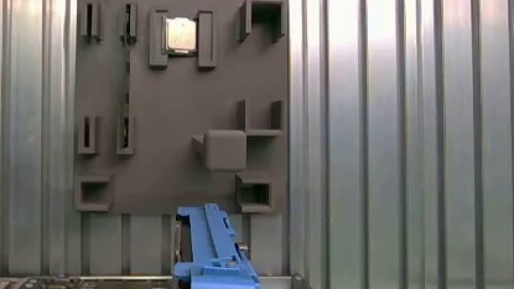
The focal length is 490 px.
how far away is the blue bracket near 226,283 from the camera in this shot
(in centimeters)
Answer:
roughly 12.7 centimeters
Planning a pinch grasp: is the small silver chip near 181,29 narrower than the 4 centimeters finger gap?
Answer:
yep
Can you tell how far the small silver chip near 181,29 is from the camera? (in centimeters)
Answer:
roughly 47.2 centimeters
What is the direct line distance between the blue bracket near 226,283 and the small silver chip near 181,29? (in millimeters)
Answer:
roughly 366 millimeters
